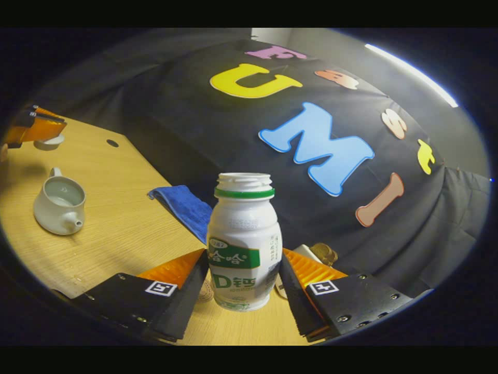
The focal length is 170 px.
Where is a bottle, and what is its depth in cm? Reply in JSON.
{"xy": [243, 238], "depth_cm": 11.0}
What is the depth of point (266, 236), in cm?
11.4
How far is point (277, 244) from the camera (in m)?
0.12
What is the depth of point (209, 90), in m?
0.50
